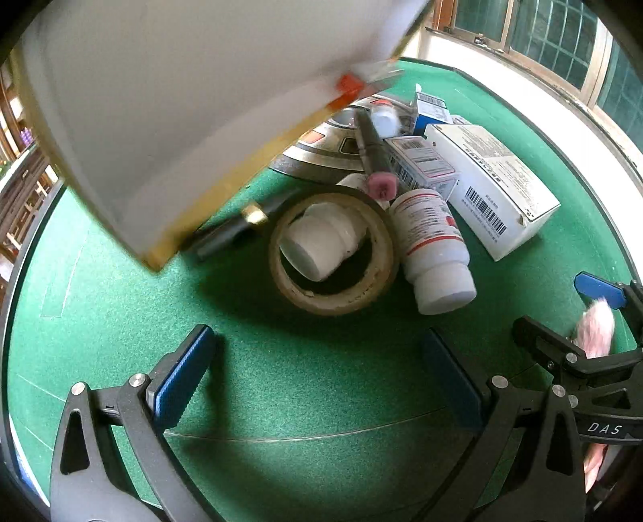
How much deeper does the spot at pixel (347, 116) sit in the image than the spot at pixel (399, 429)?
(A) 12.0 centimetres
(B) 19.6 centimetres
(A) 12.0 centimetres
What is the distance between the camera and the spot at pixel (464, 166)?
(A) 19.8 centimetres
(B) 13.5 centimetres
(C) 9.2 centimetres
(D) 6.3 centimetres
(B) 13.5 centimetres
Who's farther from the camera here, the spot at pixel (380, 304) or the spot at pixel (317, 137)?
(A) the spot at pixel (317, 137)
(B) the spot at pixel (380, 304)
(A) the spot at pixel (317, 137)
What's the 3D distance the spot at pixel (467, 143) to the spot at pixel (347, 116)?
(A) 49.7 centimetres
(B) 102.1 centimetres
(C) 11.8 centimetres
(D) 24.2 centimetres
(C) 11.8 centimetres
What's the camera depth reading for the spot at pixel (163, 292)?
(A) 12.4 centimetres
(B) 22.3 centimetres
(A) 12.4 centimetres
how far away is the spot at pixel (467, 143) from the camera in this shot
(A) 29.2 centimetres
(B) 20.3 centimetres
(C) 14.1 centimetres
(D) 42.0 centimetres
(C) 14.1 centimetres
